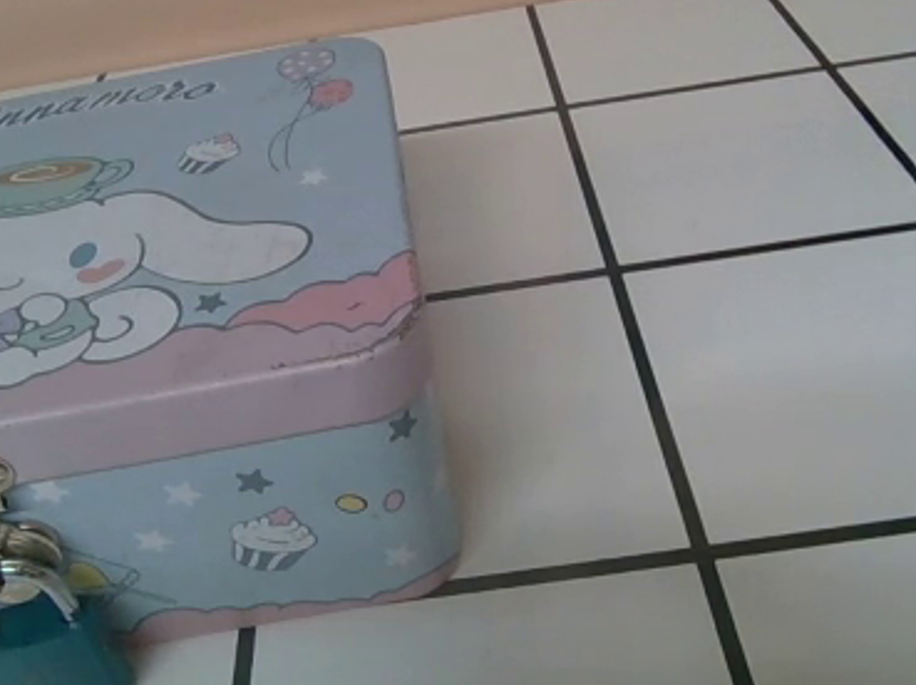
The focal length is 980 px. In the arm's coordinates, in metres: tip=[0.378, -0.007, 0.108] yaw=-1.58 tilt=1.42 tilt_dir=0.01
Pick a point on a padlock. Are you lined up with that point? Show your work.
Padlock: pixel (53, 666)
Spot straight below the gripper: below the image
Offset right in the image ≈ -0.092 m
Offset up in the image ≈ 0.056 m
Image right, in the arm's axes = (cos(yaw), sin(yaw)) = (cos(-1.58), sin(-1.58)) = (-0.009, -1.000)
Image up, in the arm's axes = (-sin(yaw), cos(yaw)) = (1.000, -0.009)
Move = offset right · image right + offset up · image up = -0.092 · (-0.009, -1.000) + 0.056 · (1.000, -0.009) = (0.057, 0.091) m
New position = tip + move = (0.378, -0.007) + (0.057, 0.091) = (0.435, 0.084) m
Distance to move = √(0.057² + 0.091²) = 0.107 m
Lined up (within 0.02 m)? 0.107 ≥ 0.02, so no
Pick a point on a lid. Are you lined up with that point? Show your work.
Lid: pixel (142, 269)
Spot straight below the gripper: below the image
Offset right in the image ≈ -0.065 m
Offset up in the image ≈ 0.105 m
Image right, in the arm's axes = (cos(yaw), sin(yaw)) = (cos(-1.58), sin(-1.58)) = (-0.009, -1.000)
Image up, in the arm's axes = (-sin(yaw), cos(yaw)) = (1.000, -0.009)
Move = offset right · image right + offset up · image up = -0.065 · (-0.009, -1.000) + 0.105 · (1.000, -0.009) = (0.106, 0.064) m
New position = tip + move = (0.378, -0.007) + (0.106, 0.064) = (0.484, 0.057) m
Distance to move = √(0.106² + 0.064²) = 0.124 m
Lined up (within 0.02 m)? 0.124 ≥ 0.02, so no
